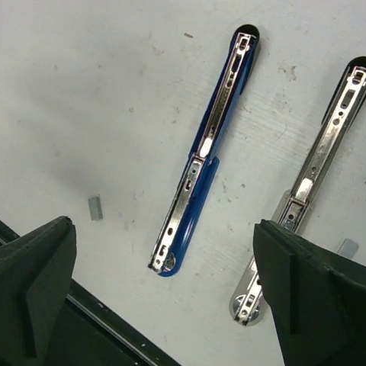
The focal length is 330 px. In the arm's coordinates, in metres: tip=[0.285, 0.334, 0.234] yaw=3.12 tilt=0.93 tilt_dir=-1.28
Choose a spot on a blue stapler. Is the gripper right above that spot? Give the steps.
Blue stapler: pixel (208, 145)
Spot straight below the gripper: (248, 198)
Offset right in the picture ≈ -0.038 m
Offset up in the picture ≈ 0.056 m
Picture right, in the arm's axes = (cos(yaw), sin(yaw)) = (cos(3.12), sin(3.12)) = (-1.000, 0.022)
Picture up, in the arm's axes = (-sin(yaw), cos(yaw)) = (-0.022, -1.000)
Move = offset right · picture right + offset up · picture up = -0.038 · (-1.000, 0.022) + 0.056 · (-0.022, -1.000) = (0.037, -0.057) m
Goal = tip + move = (0.285, 0.334) + (0.037, -0.057) = (0.322, 0.277) m
Length of the move = √(0.037² + (-0.057)²) = 0.068 m
Lined up (within 0.02 m)? 0.068 ≥ 0.02, so no
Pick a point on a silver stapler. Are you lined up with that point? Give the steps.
Silver stapler: pixel (326, 145)
Spot straight below the gripper: (248, 198)
Offset right in the picture ≈ 0.076 m
Offset up in the picture ≈ 0.052 m
Picture right, in the arm's axes = (cos(yaw), sin(yaw)) = (cos(3.12), sin(3.12)) = (-1.000, 0.022)
Picture up, in the arm's axes = (-sin(yaw), cos(yaw)) = (-0.022, -1.000)
Move = offset right · picture right + offset up · picture up = 0.076 · (-1.000, 0.022) + 0.052 · (-0.022, -1.000) = (-0.077, -0.050) m
Goal = tip + move = (0.285, 0.334) + (-0.077, -0.050) = (0.208, 0.284) m
Length of the move = √((-0.077)² + (-0.050)²) = 0.092 m
Lined up (within 0.02 m)? 0.092 ≥ 0.02, so no
